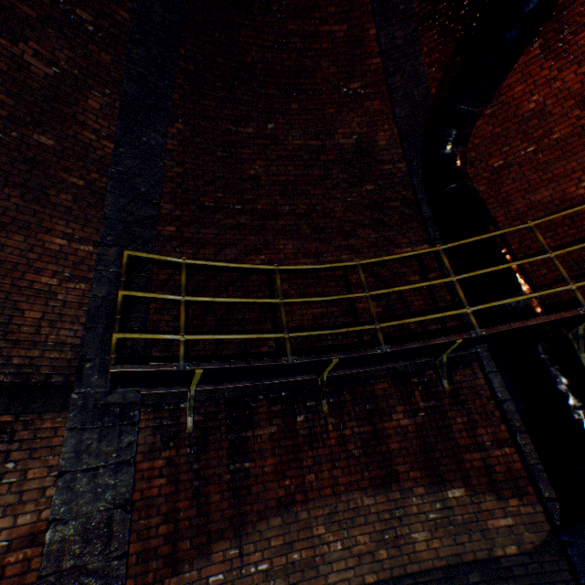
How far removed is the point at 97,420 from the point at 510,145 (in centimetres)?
731

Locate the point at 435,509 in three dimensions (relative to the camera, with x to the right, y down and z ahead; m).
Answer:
(1.85, 2.80, 3.78)

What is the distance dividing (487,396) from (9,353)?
6.09m

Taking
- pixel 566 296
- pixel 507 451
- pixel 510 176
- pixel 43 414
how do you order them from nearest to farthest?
1. pixel 43 414
2. pixel 507 451
3. pixel 566 296
4. pixel 510 176

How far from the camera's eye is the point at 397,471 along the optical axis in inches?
157

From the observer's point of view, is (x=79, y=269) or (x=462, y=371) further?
(x=462, y=371)

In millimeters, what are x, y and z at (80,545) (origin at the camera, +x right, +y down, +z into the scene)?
(-1967, 2349, 2719)

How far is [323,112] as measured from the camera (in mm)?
5445

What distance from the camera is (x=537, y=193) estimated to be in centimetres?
487

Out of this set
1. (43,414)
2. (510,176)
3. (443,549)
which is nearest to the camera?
(43,414)

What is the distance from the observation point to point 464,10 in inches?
195

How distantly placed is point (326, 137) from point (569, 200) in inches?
163

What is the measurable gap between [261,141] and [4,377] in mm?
4913

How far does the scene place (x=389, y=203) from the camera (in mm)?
5426

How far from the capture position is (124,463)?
3.17 meters

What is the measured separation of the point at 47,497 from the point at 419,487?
14.0 feet

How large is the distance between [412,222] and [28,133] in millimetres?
5858

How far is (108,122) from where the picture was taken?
4285mm

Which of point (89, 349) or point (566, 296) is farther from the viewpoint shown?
point (566, 296)

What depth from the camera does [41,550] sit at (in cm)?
271

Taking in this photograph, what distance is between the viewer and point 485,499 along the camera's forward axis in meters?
3.78

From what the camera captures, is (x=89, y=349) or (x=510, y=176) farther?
(x=510, y=176)

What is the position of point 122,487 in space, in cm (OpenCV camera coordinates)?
(-178, 203, 305)
